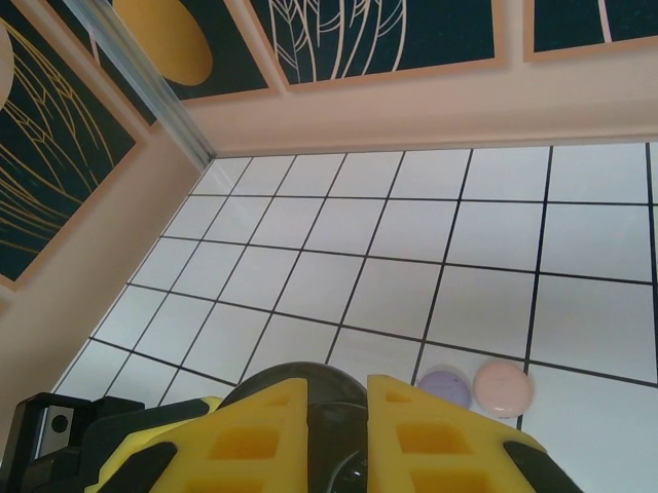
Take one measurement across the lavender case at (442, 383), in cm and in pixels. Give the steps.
Physical size ≈ 4.4 cm
Edge pixels: (425, 376), (471, 396)
Size in the image = √((471 − 425)² + (396 − 376)²) = 50 px
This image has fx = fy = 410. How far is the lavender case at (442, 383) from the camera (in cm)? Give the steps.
Distance = focal length × physical size ÷ size in the image = 410 × 4.4 ÷ 50 = 36.1 cm
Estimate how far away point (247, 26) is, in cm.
58.9
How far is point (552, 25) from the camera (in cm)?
44.4
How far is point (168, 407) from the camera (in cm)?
12.7
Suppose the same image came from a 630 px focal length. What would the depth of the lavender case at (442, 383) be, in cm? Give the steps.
Distance = focal length × physical size ÷ size in the image = 630 × 4.4 ÷ 50 = 55.4 cm
